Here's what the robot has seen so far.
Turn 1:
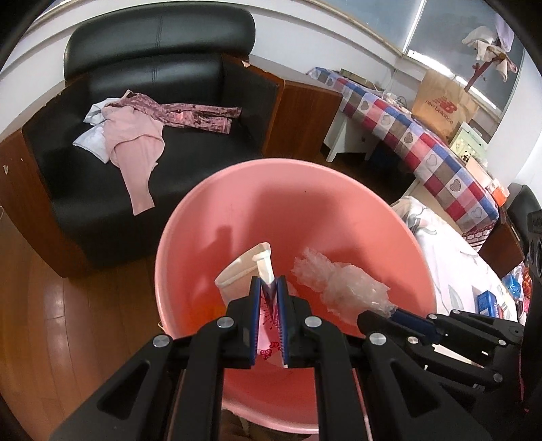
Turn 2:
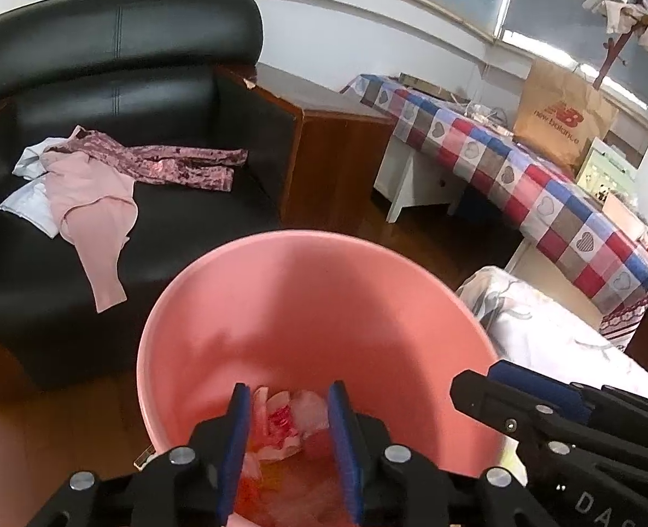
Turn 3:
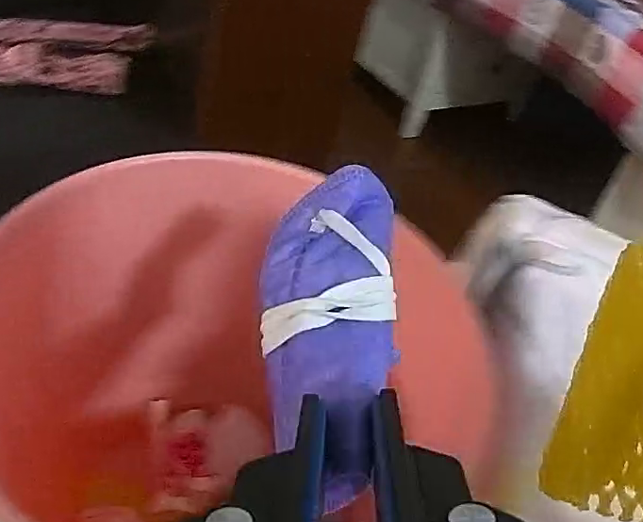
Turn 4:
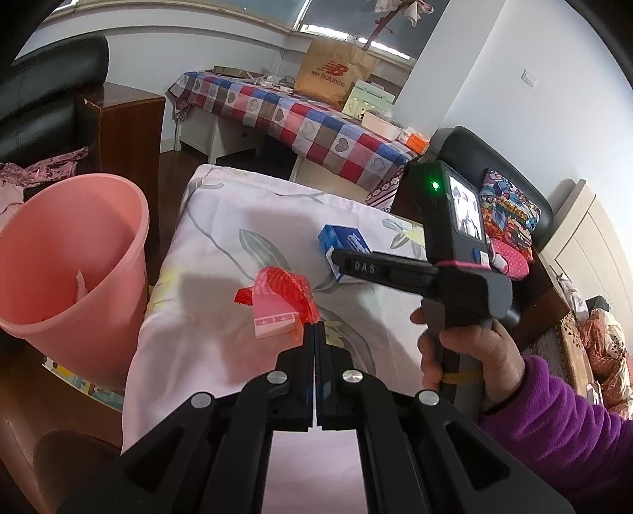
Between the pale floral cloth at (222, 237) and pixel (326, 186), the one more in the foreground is the pale floral cloth at (222, 237).
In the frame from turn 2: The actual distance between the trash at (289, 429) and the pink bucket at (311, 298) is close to 0.151 metres.
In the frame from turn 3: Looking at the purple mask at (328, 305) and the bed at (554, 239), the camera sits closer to the purple mask.
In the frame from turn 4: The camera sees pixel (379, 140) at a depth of 0.764 metres.
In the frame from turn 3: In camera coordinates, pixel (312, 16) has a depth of 0.554 metres.
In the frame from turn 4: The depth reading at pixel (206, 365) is 0.165 metres.
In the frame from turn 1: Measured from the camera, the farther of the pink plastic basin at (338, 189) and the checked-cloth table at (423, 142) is the checked-cloth table.
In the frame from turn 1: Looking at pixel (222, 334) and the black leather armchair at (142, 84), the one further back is the black leather armchair at (142, 84).
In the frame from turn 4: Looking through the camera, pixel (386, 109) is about 0.911 metres away.
